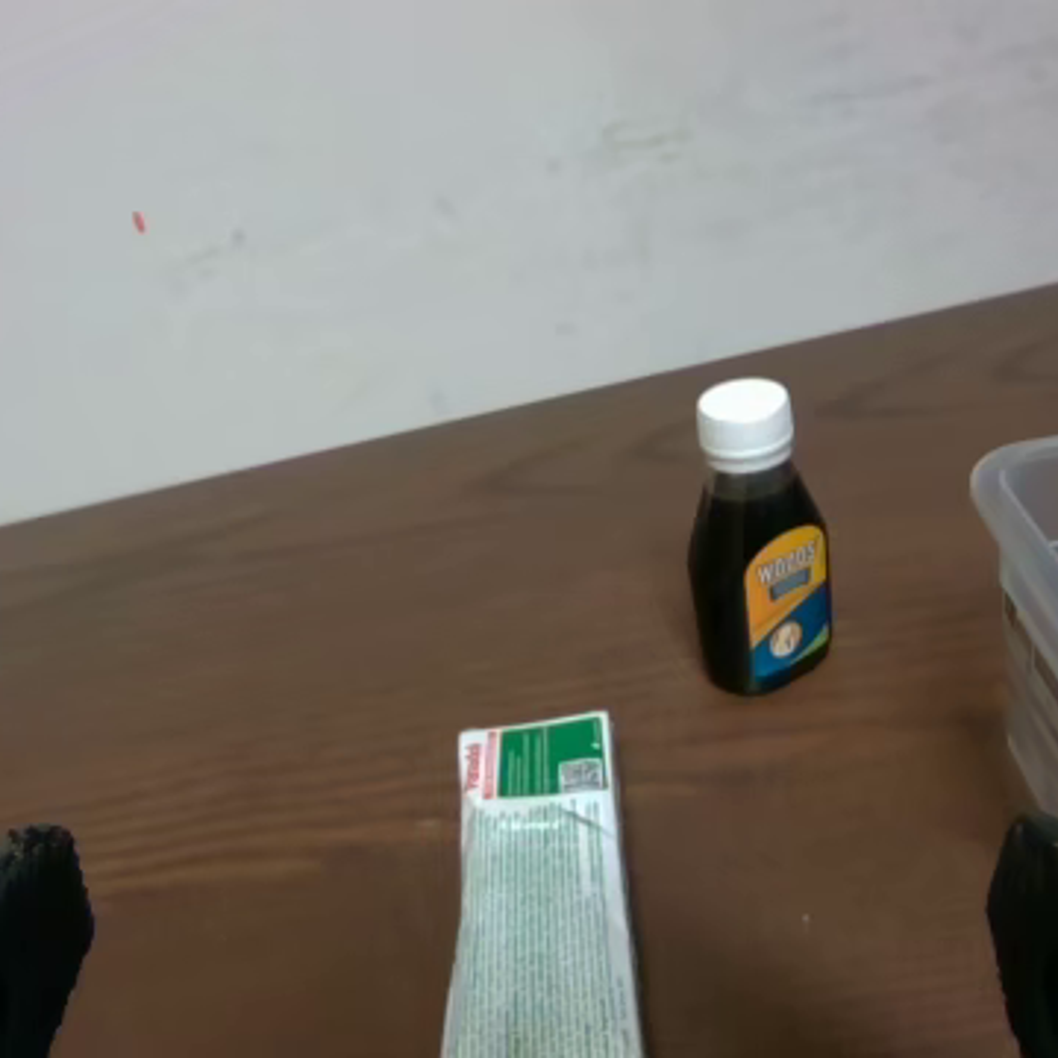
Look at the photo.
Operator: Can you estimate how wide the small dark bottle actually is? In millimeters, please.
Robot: 46
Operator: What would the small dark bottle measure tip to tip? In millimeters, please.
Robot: 112
